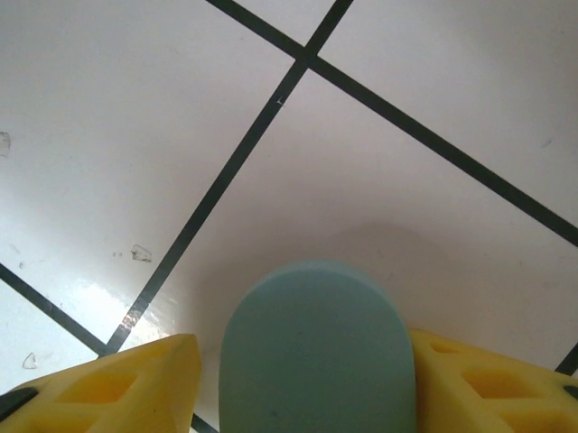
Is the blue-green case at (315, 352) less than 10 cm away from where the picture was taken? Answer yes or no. Yes.
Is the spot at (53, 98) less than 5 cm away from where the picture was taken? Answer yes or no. No.
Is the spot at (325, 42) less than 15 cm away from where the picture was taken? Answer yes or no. Yes.
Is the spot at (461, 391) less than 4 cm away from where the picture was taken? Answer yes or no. No.
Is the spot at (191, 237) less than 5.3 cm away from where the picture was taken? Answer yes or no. No.
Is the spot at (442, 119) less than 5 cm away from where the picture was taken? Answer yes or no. No.
